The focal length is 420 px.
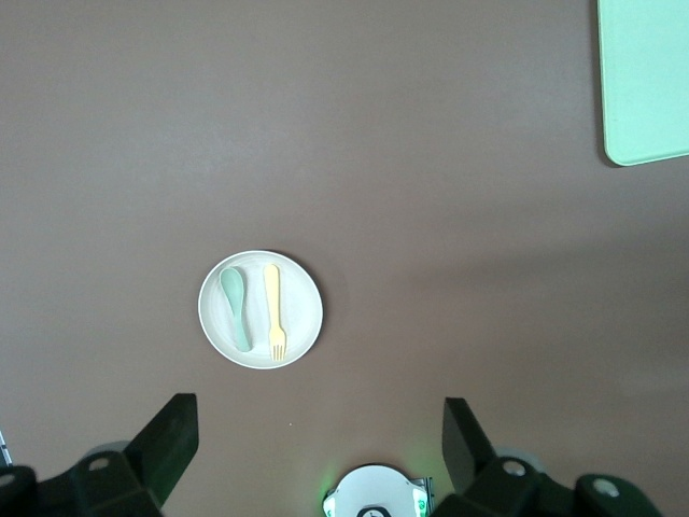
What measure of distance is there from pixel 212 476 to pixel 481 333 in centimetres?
54.2

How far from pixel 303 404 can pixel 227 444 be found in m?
0.16

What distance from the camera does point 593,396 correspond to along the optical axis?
2.309 feet

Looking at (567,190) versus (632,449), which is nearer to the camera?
(567,190)

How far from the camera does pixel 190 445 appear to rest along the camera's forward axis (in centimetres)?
14.5

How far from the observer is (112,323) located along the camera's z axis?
0.69 metres

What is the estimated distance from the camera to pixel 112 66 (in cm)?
60.9

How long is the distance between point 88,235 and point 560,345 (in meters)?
0.79

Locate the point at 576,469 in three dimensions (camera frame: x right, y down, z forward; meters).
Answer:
(0.406, 0.365, 0.733)

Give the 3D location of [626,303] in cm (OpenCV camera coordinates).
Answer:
(45.1, 6.5, 67.0)

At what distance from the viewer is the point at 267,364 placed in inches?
27.26

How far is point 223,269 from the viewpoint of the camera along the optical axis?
0.67 meters

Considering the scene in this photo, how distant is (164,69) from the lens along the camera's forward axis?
1.998 ft

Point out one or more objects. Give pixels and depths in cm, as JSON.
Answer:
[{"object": "plate", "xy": [261, 310], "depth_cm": 68.4}]

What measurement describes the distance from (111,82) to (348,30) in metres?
0.36

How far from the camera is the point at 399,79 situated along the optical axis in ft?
1.99

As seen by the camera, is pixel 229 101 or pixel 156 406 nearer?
pixel 229 101

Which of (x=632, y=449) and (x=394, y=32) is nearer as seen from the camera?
(x=394, y=32)
